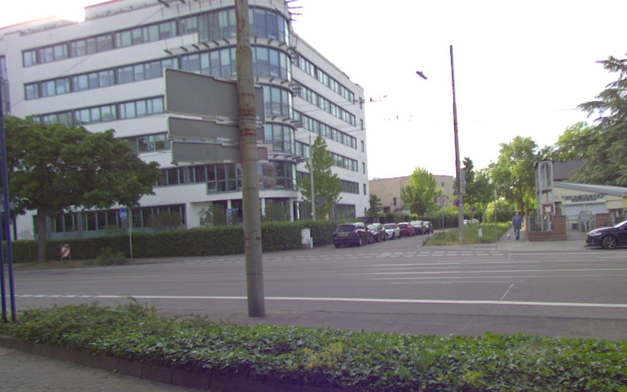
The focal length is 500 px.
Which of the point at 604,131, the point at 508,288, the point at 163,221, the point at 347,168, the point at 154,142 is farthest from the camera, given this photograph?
the point at 604,131

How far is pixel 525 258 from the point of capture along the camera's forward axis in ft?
63.9

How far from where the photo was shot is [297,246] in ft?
112

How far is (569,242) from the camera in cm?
2644

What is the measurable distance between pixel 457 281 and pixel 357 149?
58.7 m

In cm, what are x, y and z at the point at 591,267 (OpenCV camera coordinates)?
(834, 207, 1420)

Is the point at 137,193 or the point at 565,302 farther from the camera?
the point at 137,193

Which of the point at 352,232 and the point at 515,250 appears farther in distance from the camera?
the point at 352,232

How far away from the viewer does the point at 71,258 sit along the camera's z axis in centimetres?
3795

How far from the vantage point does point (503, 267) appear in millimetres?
16031

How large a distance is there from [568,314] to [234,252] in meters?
26.1

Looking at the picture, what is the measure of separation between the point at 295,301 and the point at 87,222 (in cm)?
4184

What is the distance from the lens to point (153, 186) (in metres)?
36.5

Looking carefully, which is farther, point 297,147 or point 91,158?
point 297,147

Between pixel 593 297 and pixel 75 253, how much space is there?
119ft

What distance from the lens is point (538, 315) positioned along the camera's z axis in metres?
8.43

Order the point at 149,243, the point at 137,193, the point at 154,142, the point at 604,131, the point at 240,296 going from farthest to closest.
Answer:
the point at 604,131 > the point at 154,142 > the point at 149,243 > the point at 137,193 > the point at 240,296

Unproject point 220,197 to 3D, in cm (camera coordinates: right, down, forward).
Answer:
(-761, 18, 4242)

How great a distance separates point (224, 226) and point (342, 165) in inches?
1124

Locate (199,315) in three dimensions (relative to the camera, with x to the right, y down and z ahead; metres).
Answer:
(-2.30, 2.38, 10.29)

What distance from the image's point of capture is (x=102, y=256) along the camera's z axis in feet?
121

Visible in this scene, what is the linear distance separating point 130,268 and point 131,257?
24.6 ft

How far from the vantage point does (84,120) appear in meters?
48.6
